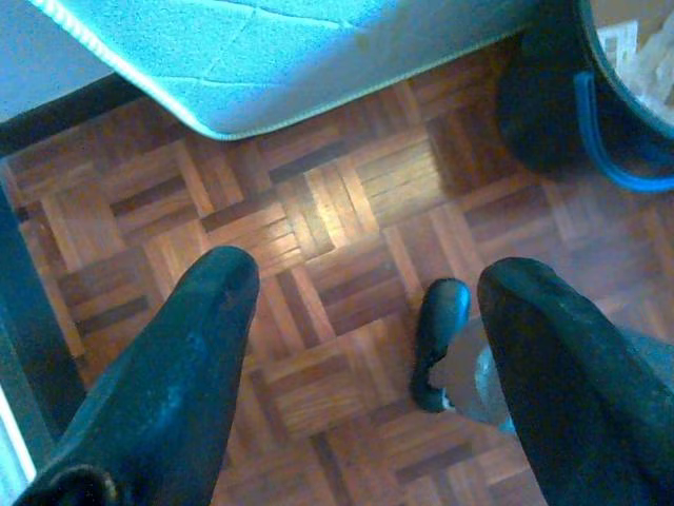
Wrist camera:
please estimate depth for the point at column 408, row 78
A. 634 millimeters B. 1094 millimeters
A. 634 millimeters
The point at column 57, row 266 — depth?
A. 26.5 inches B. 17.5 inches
A. 26.5 inches
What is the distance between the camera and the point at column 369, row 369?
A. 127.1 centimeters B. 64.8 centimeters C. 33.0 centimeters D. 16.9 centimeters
B. 64.8 centimeters
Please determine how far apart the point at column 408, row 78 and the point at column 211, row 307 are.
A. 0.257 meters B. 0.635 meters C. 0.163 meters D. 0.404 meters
B. 0.635 meters
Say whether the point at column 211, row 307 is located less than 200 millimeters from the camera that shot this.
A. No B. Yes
B. Yes
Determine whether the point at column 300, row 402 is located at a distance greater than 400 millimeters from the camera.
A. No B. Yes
B. Yes
